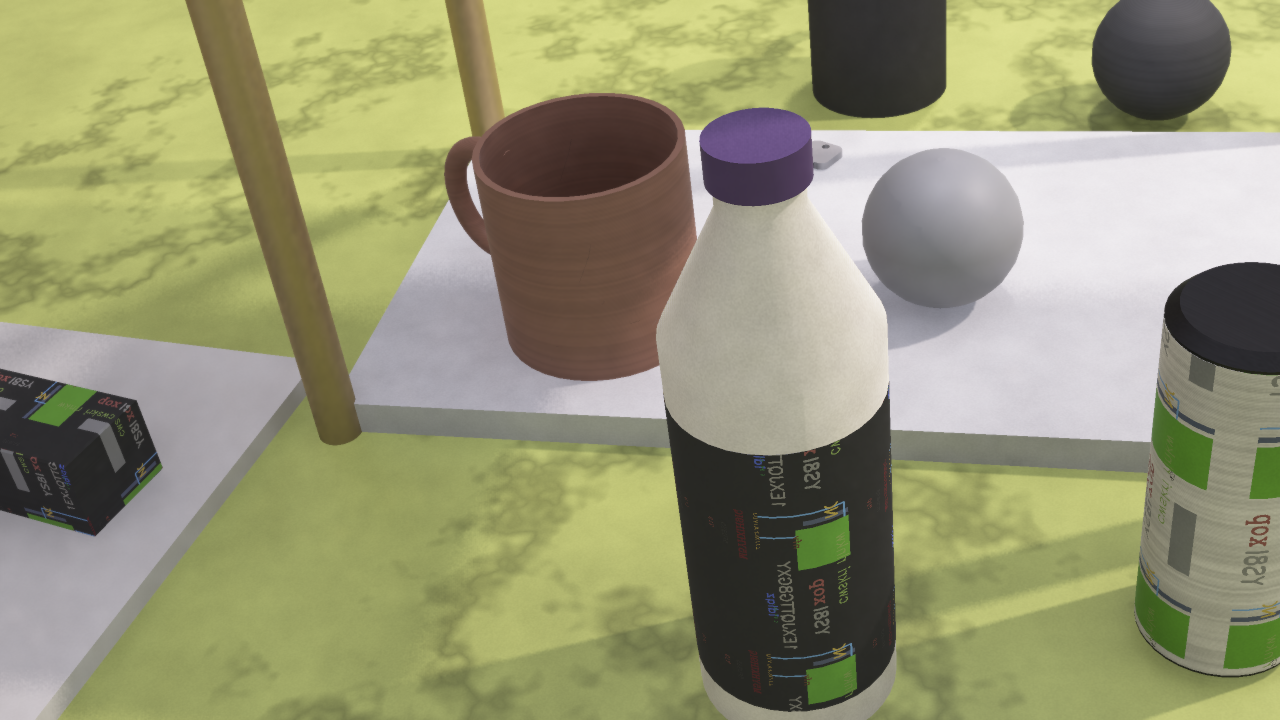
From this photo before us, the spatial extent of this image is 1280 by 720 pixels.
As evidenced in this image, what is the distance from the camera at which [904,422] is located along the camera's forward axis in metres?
0.622

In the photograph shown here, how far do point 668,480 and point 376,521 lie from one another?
4.62 inches

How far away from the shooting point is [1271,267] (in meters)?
0.476

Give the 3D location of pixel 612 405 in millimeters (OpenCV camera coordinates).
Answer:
(-11, 19, 651)

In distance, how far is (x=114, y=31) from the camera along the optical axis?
1.056 metres

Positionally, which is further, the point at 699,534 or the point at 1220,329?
the point at 699,534

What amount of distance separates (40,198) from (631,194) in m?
0.423

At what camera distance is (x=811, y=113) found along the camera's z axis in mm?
858

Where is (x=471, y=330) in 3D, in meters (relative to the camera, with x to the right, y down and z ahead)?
(-0.075, -0.013, 0.706)

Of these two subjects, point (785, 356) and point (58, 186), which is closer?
point (785, 356)

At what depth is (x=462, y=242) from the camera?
30.13 inches

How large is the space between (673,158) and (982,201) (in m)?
0.125

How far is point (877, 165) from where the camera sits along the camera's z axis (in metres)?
0.778

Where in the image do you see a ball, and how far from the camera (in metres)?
[942, 228], 0.634 metres

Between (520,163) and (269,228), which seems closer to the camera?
(269,228)

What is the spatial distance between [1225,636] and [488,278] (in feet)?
1.204

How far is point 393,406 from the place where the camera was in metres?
0.668

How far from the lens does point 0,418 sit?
639 millimetres
